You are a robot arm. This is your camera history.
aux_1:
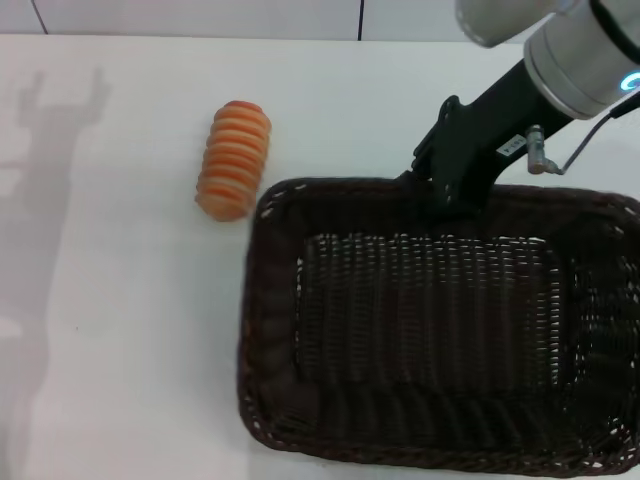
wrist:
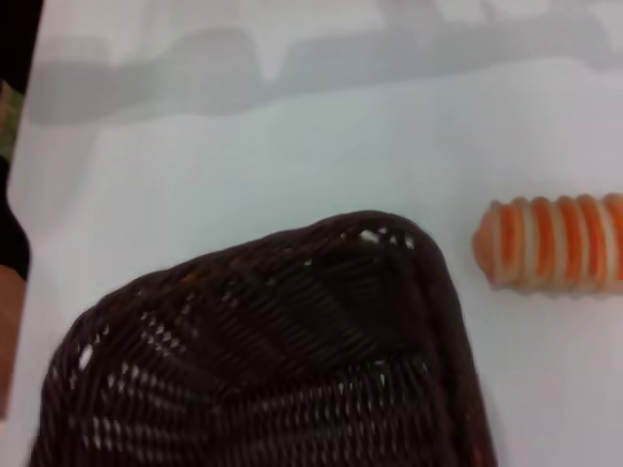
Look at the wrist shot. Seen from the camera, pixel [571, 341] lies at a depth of 0.428 meters.
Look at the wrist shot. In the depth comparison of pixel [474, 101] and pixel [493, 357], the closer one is pixel [493, 357].
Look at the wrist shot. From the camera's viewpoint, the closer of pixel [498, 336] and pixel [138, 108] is pixel [498, 336].
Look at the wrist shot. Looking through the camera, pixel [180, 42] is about 0.615 meters away.
